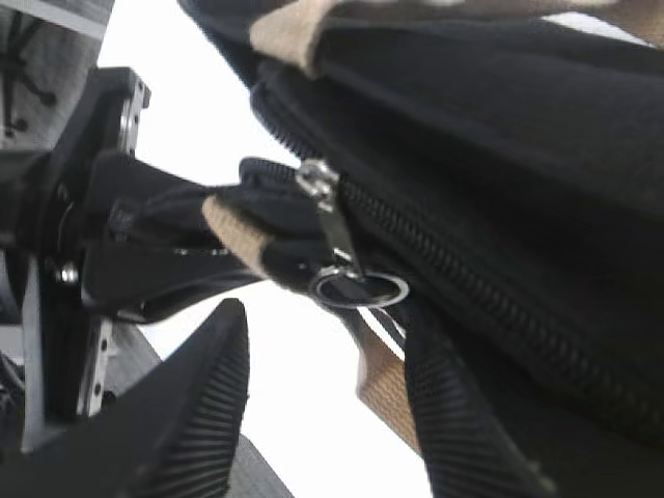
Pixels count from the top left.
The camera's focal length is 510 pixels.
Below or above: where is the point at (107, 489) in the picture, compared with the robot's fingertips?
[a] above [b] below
[b]

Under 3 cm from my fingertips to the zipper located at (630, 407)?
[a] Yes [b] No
[b]

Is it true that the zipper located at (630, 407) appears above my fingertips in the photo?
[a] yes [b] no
[b]

